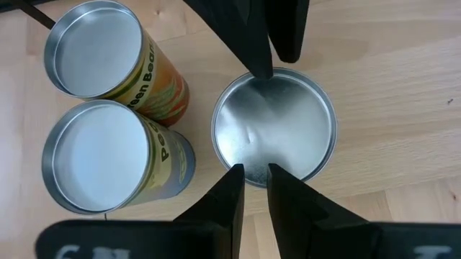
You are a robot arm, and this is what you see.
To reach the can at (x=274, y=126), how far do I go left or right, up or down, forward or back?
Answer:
1.3 cm right, 1.5 cm up, 2.5 cm forward
